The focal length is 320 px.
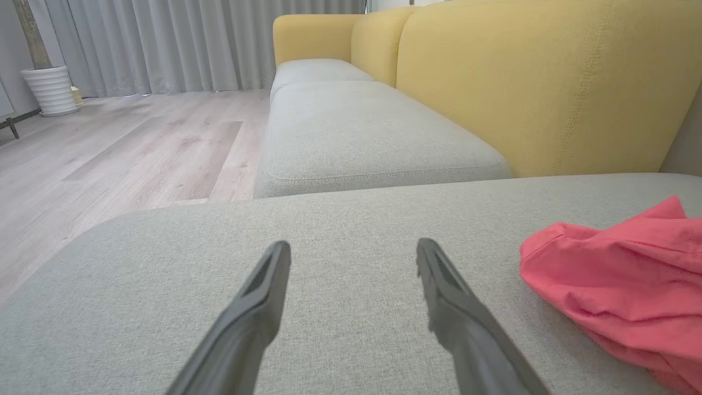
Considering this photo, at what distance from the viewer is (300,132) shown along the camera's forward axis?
0.795 m

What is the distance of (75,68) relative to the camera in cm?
321.9

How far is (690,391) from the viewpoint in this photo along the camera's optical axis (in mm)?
184

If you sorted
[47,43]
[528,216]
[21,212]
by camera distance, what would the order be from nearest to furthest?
[528,216] → [21,212] → [47,43]

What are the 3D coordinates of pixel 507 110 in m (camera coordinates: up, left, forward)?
(0.209, -0.377, 0.783)

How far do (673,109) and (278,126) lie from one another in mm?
894

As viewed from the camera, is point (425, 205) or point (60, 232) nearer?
point (425, 205)

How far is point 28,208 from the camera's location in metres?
1.216

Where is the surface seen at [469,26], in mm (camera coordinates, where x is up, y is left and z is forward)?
(493, -341, 950)

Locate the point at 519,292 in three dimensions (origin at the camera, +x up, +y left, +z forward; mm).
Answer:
(-84, -148, 274)

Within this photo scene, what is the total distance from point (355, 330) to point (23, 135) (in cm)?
301.6

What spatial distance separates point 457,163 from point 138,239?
57.6 cm

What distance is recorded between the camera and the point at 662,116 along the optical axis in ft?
2.058

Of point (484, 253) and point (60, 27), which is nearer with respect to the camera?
point (484, 253)

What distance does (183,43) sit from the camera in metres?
3.301

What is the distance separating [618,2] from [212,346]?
791mm

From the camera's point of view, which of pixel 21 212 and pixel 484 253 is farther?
pixel 21 212

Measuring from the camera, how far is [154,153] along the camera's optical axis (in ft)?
5.794

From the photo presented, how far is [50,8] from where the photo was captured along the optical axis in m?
2.978

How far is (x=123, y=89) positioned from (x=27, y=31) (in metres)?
0.960

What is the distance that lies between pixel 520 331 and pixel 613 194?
1.129 feet

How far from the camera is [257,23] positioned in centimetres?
335.7

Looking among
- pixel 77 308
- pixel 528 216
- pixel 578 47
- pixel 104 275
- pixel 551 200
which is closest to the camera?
pixel 77 308
